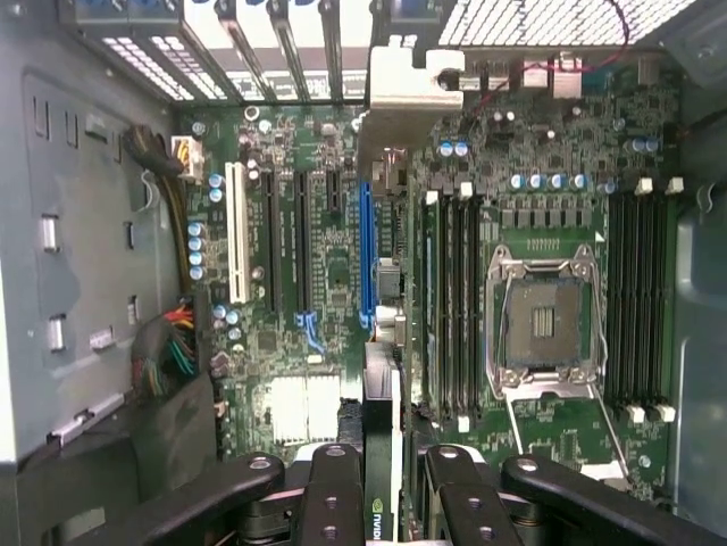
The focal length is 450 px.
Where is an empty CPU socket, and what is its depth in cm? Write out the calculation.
Pixel: (543, 319)
Edges: (542, 258), (542, 380)
Apparent size = 380 - 258 = 122 px
True size ≈ 8.1 cm
Distance from the camera = focal length × true size / apparent size = 450 × 8.1 / 122 = 29.9 cm
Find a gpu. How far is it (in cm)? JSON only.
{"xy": [379, 455], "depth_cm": 12.7}
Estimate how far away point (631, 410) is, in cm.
28.7
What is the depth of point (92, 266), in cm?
19.6
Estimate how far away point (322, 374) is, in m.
0.295
